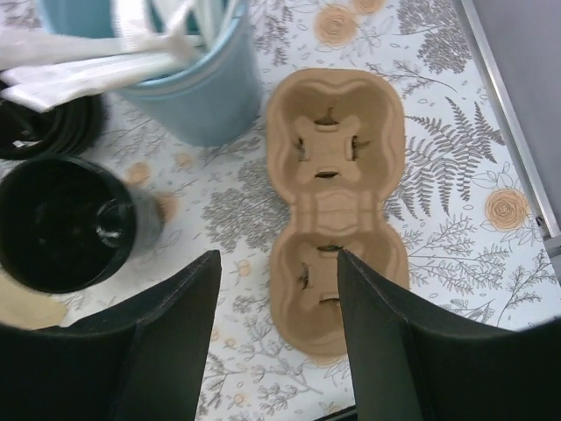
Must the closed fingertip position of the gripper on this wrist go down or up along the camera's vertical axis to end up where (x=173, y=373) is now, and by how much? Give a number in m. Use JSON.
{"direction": "down", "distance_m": 0.021}

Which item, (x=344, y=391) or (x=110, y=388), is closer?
(x=110, y=388)

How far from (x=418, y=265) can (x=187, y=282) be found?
27.4 cm

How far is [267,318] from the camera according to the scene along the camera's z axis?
0.327 meters

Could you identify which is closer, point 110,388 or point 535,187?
point 110,388

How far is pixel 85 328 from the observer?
2.67 inches

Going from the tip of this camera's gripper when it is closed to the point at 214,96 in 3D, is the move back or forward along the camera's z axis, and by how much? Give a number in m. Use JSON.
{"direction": "forward", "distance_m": 0.065}

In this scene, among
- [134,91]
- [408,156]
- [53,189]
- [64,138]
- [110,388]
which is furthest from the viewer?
[408,156]

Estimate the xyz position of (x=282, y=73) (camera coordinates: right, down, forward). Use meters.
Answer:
(0.002, -0.134, 0.326)

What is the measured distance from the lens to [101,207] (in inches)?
12.10

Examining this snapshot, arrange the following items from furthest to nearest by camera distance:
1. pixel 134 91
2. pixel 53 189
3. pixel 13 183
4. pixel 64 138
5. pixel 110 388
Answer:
pixel 64 138, pixel 53 189, pixel 13 183, pixel 134 91, pixel 110 388

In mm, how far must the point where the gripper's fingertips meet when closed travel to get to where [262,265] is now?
181

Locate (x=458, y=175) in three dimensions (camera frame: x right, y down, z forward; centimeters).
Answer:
(16.9, -3.6, 32.4)

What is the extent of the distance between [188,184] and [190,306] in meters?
0.240

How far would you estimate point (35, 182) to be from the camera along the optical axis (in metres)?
0.233

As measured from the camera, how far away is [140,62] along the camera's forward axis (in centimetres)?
16.3

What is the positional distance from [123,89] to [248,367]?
264mm

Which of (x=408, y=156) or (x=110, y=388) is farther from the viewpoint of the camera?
(x=408, y=156)

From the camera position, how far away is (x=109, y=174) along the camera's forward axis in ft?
0.725

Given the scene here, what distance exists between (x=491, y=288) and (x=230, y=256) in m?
0.250

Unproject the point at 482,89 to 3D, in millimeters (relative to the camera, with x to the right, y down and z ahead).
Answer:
(192, -119, 325)

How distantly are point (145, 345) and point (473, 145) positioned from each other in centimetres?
34.3

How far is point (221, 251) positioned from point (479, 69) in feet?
0.994

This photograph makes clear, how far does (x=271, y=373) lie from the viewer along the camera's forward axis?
12.90 inches

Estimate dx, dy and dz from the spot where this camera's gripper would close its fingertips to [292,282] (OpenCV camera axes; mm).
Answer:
(10, 33, 112)

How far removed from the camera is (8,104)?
0.874 feet

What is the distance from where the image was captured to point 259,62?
32.6 cm
